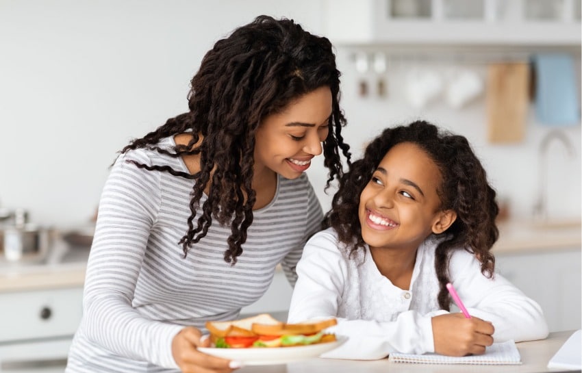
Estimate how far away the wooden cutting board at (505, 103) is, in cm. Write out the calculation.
Edge pixels: (507, 62), (507, 144)
Real span ≈ 34.9 cm
Span in the image = 144 - 62 = 82 px
Focal length ≈ 770 px
Depth = focal length * real span / span in the image = 770 * 34.9 / 82 = 327.7 cm
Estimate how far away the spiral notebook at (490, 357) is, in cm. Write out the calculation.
Edge pixels: (389, 353), (519, 353)
Real span ≈ 22.3 cm
Span in the image = 519 - 389 = 130 px
Depth = focal length * real span / span in the image = 770 * 22.3 / 130 = 132.1 cm
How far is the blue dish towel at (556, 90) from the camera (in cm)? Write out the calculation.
Edge pixels: (554, 54), (558, 126)
Real span ≈ 31.2 cm
Span in the image = sqrt((558 - 554)^2 + (126 - 54)^2) = 72 px
Depth = focal length * real span / span in the image = 770 * 31.2 / 72 = 333.7 cm
